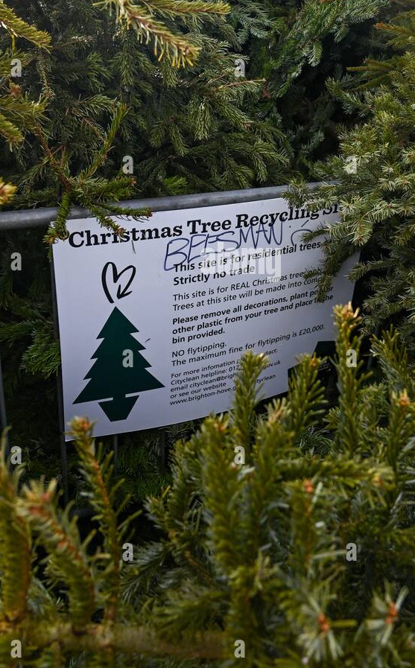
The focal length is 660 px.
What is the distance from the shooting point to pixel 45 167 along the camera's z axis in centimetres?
275

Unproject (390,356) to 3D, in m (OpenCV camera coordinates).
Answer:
(0.48, 0.06, 1.72)

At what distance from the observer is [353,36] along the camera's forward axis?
3.56 metres

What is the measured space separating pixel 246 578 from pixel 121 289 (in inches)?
65.9

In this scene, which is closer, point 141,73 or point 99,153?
point 99,153

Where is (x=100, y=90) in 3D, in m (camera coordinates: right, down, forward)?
(-0.47, -1.07, 2.85)

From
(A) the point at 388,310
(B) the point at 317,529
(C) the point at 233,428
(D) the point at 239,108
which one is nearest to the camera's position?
(B) the point at 317,529

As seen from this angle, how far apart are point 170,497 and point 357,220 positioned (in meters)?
1.60

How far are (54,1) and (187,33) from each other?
2.04 feet

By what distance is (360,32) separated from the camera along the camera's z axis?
363cm

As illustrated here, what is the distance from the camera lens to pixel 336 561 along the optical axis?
4.01 ft

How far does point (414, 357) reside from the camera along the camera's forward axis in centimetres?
263

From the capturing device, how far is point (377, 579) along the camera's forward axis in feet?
4.40

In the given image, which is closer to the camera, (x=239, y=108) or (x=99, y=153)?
(x=99, y=153)

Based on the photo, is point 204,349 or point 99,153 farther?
point 204,349

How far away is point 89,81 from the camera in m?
2.81

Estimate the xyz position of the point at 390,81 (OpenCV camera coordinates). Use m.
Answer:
(0.91, -1.26, 3.18)

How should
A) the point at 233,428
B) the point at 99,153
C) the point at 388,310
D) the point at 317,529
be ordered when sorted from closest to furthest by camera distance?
the point at 317,529 → the point at 233,428 → the point at 99,153 → the point at 388,310

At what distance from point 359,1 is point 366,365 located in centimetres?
188

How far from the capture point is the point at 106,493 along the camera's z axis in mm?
1287

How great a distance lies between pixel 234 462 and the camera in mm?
1344

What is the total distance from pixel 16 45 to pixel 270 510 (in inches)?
96.6

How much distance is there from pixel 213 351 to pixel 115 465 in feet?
2.11
